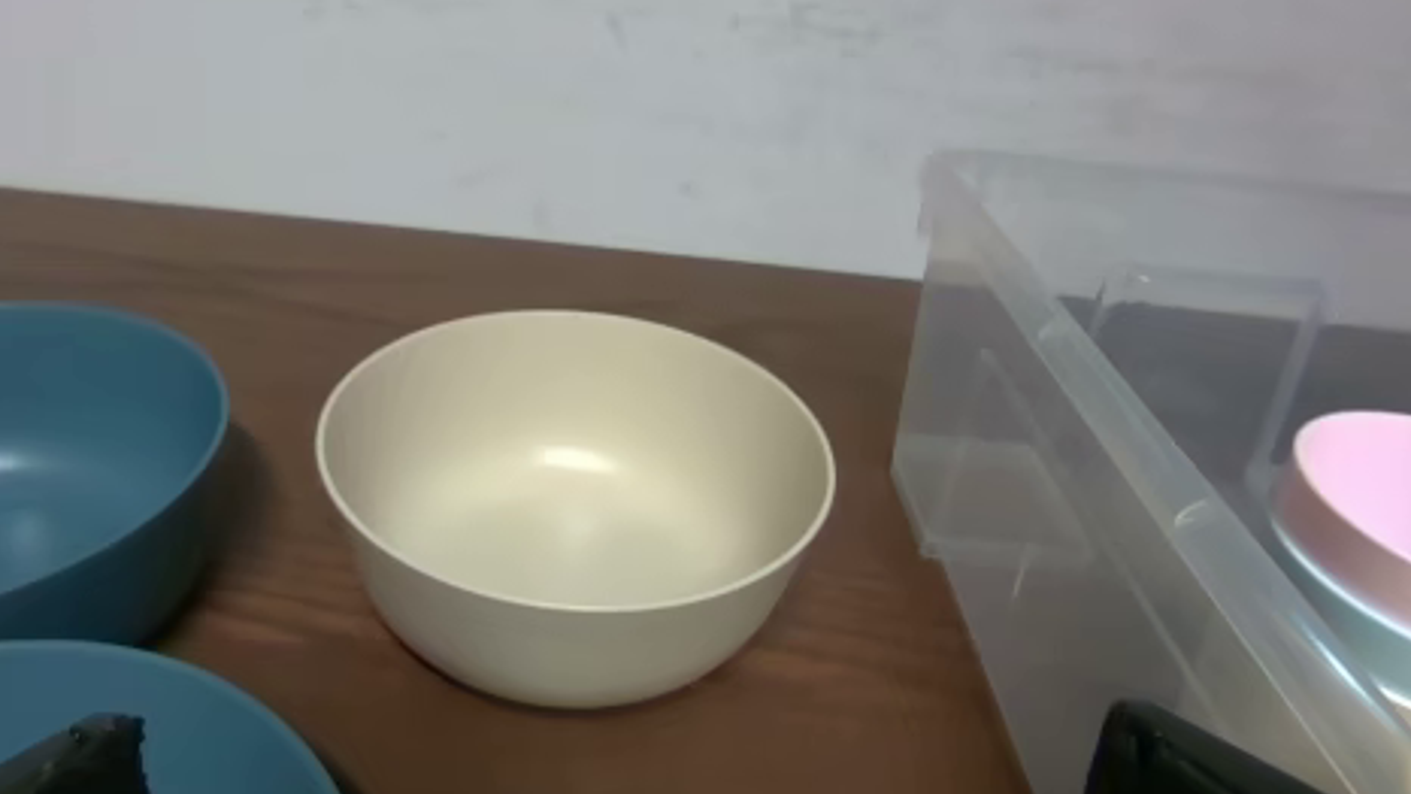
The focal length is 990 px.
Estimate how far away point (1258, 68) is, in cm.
53.5
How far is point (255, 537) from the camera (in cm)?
36.3
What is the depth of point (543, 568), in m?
0.36
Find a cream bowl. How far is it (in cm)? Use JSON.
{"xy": [576, 468], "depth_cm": 39.9}
